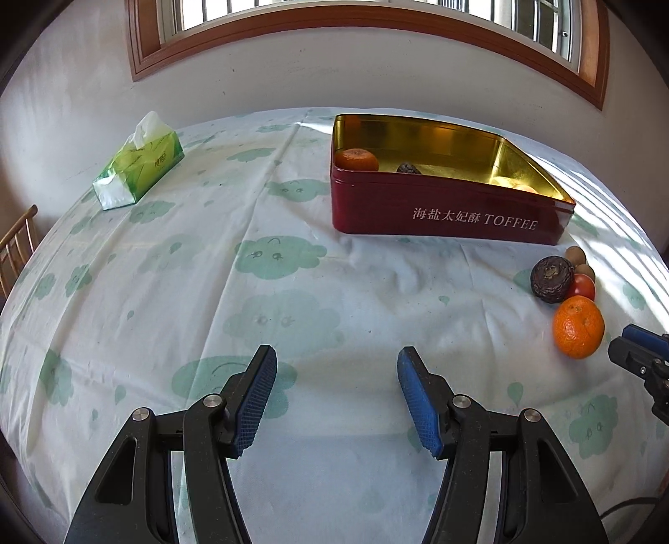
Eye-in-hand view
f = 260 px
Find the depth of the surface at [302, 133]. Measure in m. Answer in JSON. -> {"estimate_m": 0.360}
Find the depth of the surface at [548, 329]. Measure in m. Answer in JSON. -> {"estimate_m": 0.132}
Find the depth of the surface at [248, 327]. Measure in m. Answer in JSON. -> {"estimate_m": 0.143}
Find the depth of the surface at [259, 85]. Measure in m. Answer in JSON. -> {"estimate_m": 0.520}
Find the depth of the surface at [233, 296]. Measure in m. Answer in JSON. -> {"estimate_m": 0.157}
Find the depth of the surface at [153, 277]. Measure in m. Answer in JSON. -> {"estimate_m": 0.170}
